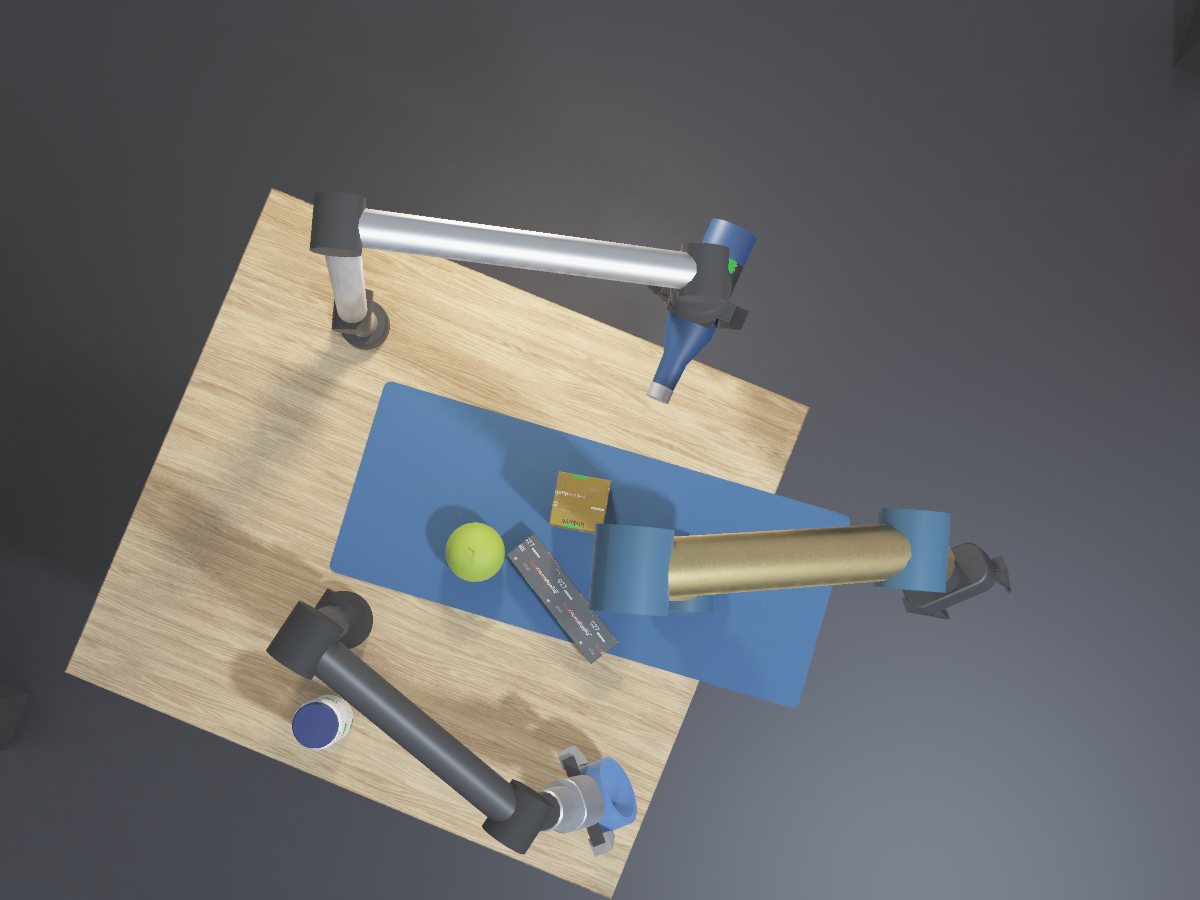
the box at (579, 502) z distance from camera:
2.5 metres.
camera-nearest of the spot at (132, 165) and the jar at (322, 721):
The jar at (322, 721).
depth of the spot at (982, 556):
2.2 metres.
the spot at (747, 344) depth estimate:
3.5 metres.
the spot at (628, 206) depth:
3.5 metres.
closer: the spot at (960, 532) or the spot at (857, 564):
The spot at (857, 564).
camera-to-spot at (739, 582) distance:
2.0 metres.
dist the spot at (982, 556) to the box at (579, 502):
0.6 metres.
